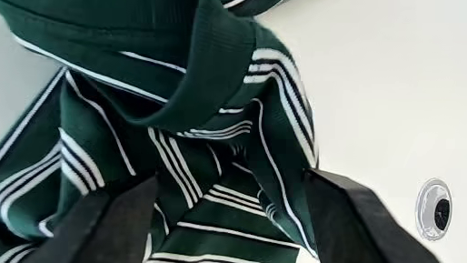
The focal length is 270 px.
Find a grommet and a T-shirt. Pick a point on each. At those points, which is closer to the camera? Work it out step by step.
Grommet: pixel (431, 210), depth ≈ 26.9 cm
T-shirt: pixel (179, 60), depth ≈ 8.5 cm
Comparison: 8.5 < 26.9
Closer to the camera: T-shirt
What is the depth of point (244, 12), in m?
0.141
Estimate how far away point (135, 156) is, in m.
0.104
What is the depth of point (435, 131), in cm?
26.9
